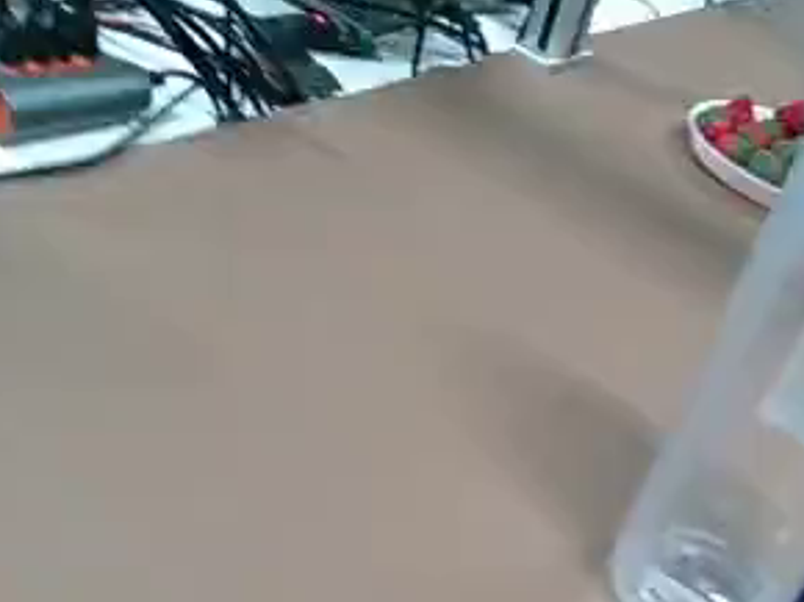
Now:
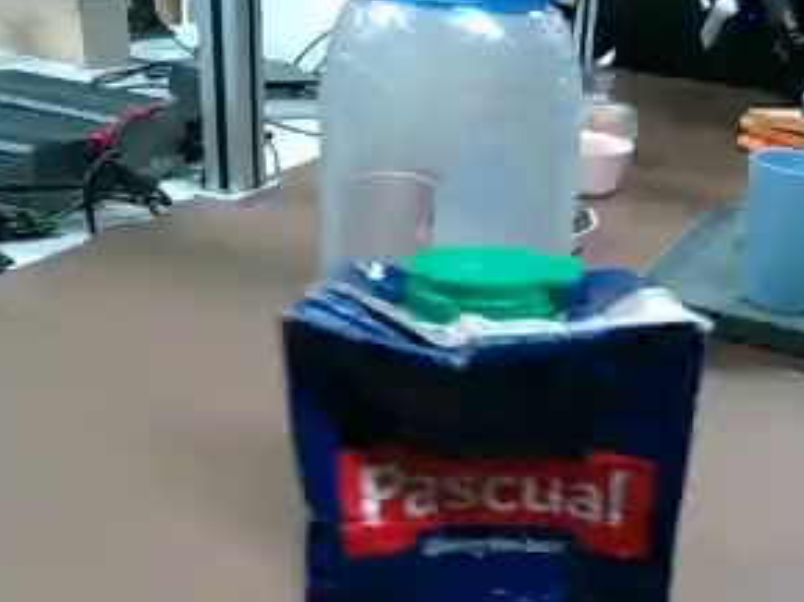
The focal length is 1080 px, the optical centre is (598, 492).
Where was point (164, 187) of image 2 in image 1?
[483, 28]
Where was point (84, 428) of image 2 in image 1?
[397, 317]
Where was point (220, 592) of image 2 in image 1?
[508, 552]
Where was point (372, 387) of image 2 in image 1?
out of view
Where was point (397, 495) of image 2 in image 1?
out of view
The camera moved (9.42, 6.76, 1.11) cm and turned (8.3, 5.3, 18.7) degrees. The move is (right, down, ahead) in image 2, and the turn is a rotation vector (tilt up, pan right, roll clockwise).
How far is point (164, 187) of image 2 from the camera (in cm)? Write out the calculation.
Match in image 1: (483, 28)
Lens distortion: small
Without the rotation = (483, 28) rotated by (-8.3, -5.3, -18.7) degrees = (275, 268)
Shift in x = 275 - 164 = 111 px
Pixels from centre = 275 - 598 = -323 px
Depth = (focal length × move right - pixels from centre × move ahead) / shift = (1080 × 9.42 - (-323) × 1.11) / 111 = (10173.6 - (-358.53)) / 111 = 10532.13 / 111 = 94.9 cm
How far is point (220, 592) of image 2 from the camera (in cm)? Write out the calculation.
Match in image 1: (508, 552)
Lens distortion: small
Without the rotation = (508, 552) rotated by (-8.3, -5.3, -18.7) degrees = (456, 754)
Shift in x = 456 - 220 = 236 px
Pixels from centre = 456 - 598 = -142 px
Depth = (focal length × move right - pixels from centre × move ahead) / shift = (1080 × 9.42 - (-142) × 1.11) / 236 = (10173.6 - (-157.62)) / 236 = 10331.22 / 236 = 43.8 cm
